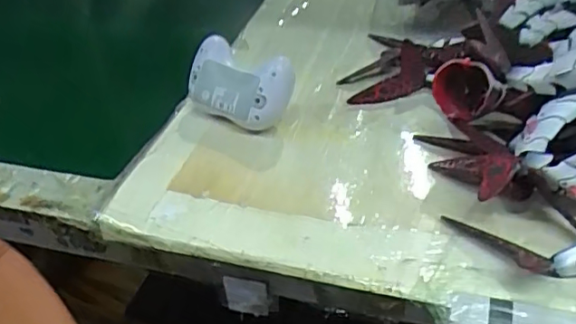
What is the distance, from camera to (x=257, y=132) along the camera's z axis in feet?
1.780

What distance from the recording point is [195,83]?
0.563 meters

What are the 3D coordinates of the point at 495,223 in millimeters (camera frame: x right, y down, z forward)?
(160, 48, 438)

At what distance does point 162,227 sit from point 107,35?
36.16 inches

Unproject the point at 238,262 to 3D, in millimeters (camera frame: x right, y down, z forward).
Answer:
(-37, 77, 431)

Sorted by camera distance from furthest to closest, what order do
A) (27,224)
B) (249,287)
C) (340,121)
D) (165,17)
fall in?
(165,17) > (340,121) > (27,224) > (249,287)

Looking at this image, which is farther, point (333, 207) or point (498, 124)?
point (498, 124)

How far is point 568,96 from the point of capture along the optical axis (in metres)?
0.447

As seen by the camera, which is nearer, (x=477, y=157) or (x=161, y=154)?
(x=477, y=157)

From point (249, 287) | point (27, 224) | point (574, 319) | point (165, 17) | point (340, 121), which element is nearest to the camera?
point (574, 319)

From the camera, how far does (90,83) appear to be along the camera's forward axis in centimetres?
133.3

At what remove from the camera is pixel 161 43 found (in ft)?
3.641

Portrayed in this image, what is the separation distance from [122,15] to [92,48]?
121mm

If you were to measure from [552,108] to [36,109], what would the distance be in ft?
4.254

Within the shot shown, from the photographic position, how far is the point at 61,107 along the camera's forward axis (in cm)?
137.9

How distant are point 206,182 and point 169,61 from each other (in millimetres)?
667

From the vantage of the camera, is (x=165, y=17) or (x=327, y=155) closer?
(x=327, y=155)

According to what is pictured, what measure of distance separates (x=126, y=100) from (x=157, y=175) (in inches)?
30.83

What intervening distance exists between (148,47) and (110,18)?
181mm

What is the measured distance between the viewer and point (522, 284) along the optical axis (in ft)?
1.276

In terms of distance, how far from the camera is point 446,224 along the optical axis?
43.6 cm

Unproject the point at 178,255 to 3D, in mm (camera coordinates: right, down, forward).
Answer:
(-87, 74, 452)

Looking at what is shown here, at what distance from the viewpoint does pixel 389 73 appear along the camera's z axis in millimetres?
607
